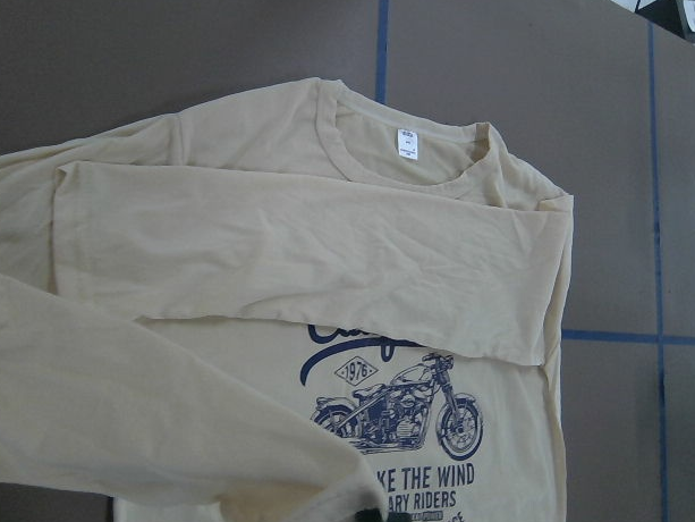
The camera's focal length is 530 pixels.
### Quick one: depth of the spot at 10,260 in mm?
312 millimetres.

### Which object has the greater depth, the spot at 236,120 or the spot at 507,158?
The spot at 507,158.

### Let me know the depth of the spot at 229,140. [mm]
382 millimetres.

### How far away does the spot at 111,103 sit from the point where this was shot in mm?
352 millimetres.

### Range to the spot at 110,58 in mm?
354 millimetres.

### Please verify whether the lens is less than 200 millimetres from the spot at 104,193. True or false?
False.

